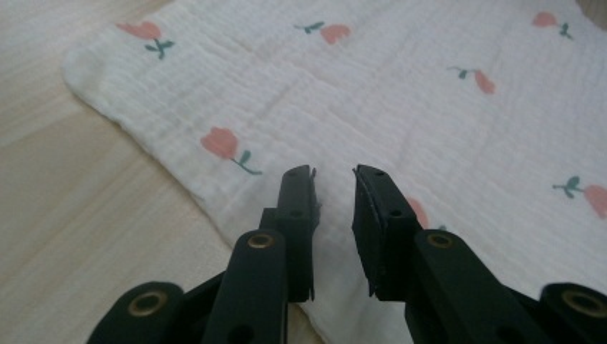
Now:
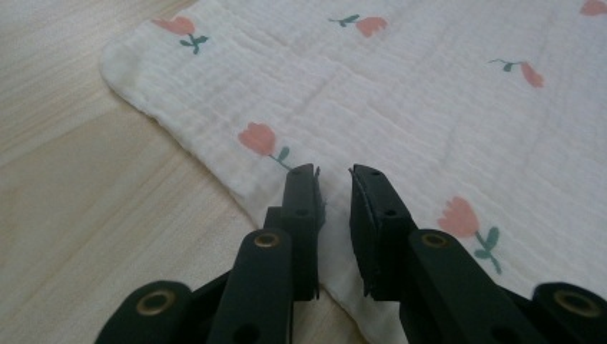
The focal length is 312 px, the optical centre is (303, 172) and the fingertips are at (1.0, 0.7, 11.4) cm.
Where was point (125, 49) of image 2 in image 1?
[88, 54]
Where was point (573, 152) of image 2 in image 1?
[518, 155]
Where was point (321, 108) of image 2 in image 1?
[283, 113]
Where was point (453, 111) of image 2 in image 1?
[409, 116]
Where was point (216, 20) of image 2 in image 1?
[183, 26]
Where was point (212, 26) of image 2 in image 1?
[178, 31]
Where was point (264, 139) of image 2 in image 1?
[226, 143]
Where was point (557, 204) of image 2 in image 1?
[501, 203]
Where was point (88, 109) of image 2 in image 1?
[49, 113]
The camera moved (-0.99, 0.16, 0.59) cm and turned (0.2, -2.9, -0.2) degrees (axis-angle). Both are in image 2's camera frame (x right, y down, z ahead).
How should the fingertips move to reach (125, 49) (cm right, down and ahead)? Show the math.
In image 1: (88, 54)
Lens distortion: small
Corrected for the turn = (88, 54) rotated by (-0.2, 2.9, 0.2) degrees = (111, 58)
Shift in x = 111 − 125 = -14 px
Pixels from centre = 111 − 303 = -192 px
Depth = (focal length × move right − pixels from centre × move ahead) / shift = (312 × (-0.99) − (-192) × 0.59) / (-14) = (-308.88 − (-113.28)) / (-14) = -195.6 / (-14) = 14.0 cm
Right of the camera = (x − centre x) × depth / focal length = (125 − 303) × 14.0 / 312 = -8.0 cm
Down from the camera = (y − centre y) × depth / focal length = (49 − 172) × 14.0 / 312 = -5.5 cm
Offset = (right, down, depth) − fingertips = (-8.0, -5.5, 14.0) − (1.0, 0.7, 11.4) = (-9.0, -6.2, 2.6) cm
Would closing now pinch that exact spot? no
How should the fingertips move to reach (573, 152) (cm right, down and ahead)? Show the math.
In image 1: (518, 155)
Lens distortion: small
Corrected for the turn = (518, 155) rotated by (-0.2, 2.9, 0.2) degrees = (542, 156)
Shift in x = 542 − 573 = -31 px
Pixels from centre = 542 − 303 = 239 px
Depth = (focal length × move right − pixels from centre × move ahead) / shift = (312 × (-0.99) − 239 × 0.59) / (-31) = (-308.88 − 141.01) / (-31) = -449.89 / (-31) = 14.5 cm
Right of the camera ≈ 12.7 cm
Down from the camera ≈ -0.9 cm
Offset = (right, down, depth) − fingertips = (12.7, -0.9, 14.5) − (1.0, 0.7, 11.4) = (11.7, -1.6, 3.1) cm
Would closing now pinch that exact spot? no
